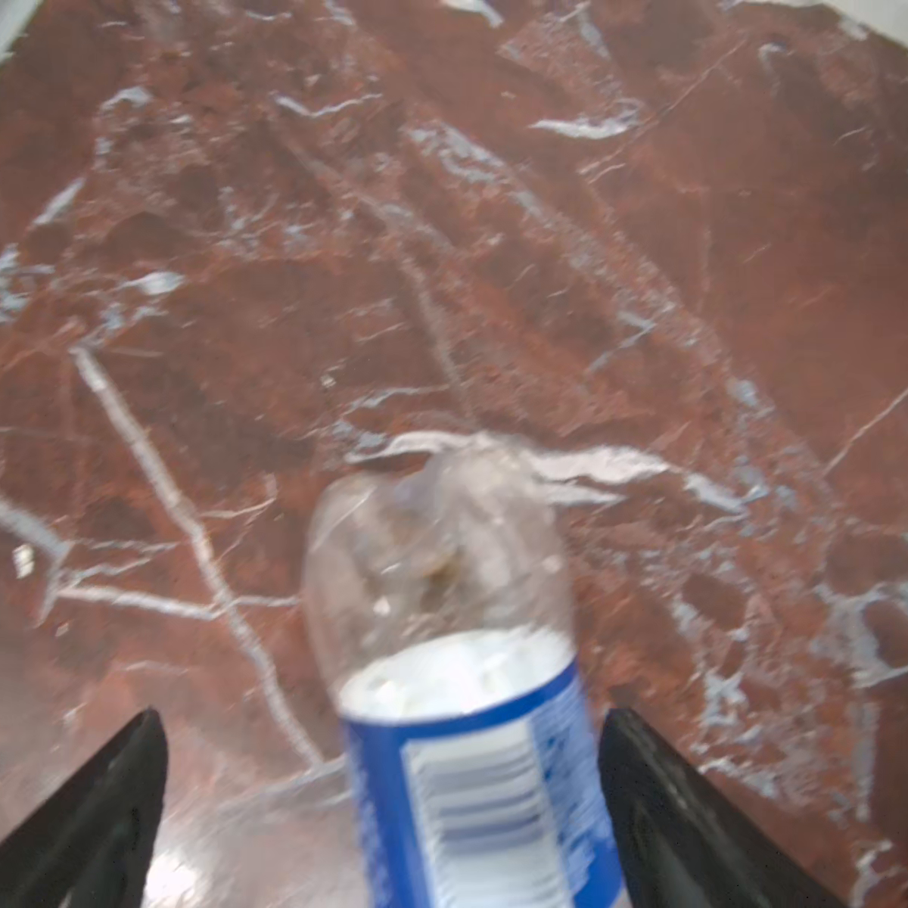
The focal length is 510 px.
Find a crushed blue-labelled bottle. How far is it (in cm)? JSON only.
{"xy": [480, 739], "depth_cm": 9.7}
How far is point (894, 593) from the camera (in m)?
0.156
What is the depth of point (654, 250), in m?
0.168
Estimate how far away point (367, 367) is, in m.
0.163
